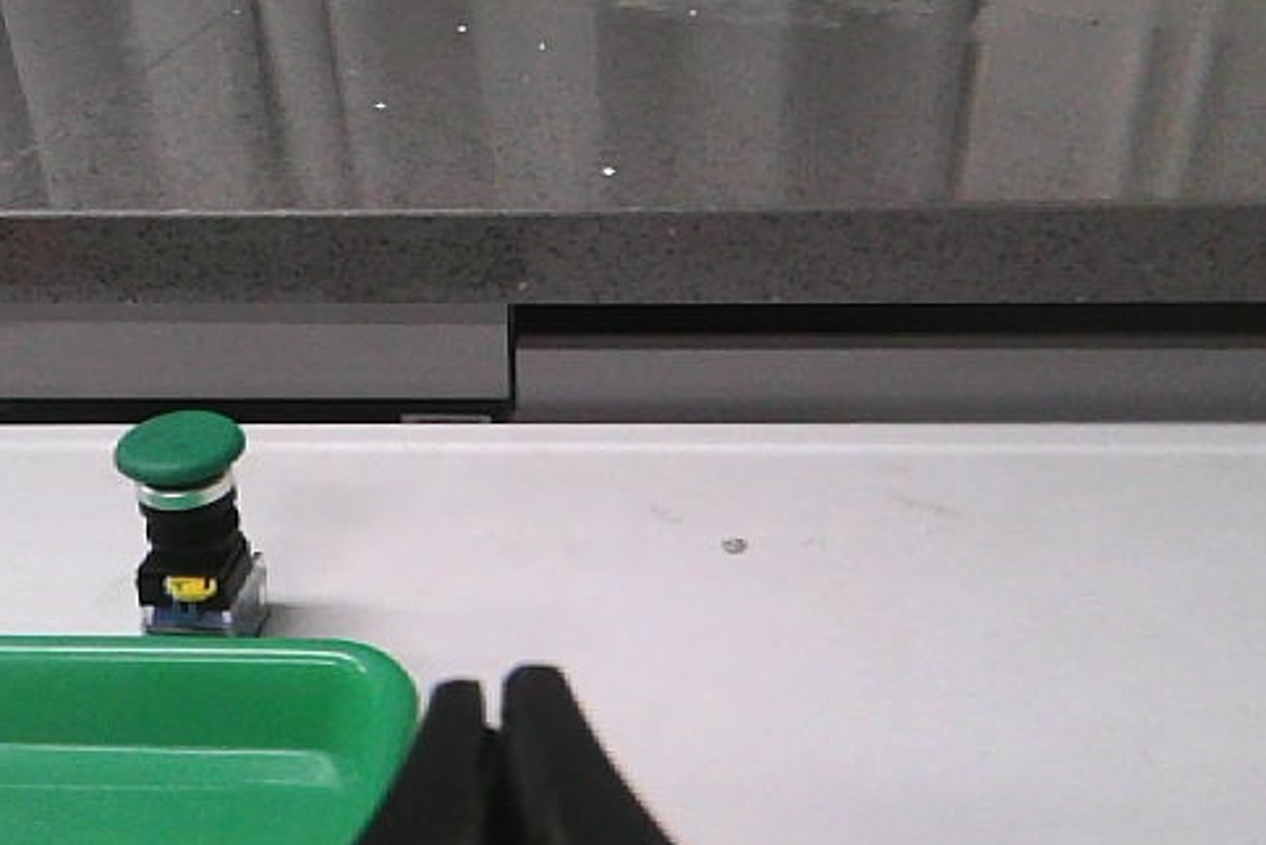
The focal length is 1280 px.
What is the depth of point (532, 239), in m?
0.498
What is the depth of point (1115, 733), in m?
0.371
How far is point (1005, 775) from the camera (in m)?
0.358
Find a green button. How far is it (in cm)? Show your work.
Pixel: (184, 448)
Endpoints: (116, 449), (241, 449)
Span in the image = 241 - 116 = 125 px
True span ~ 3.7 cm
Distance = focal length * true span / span in the image = 1280 * 3.7 / 125 = 37.9 cm
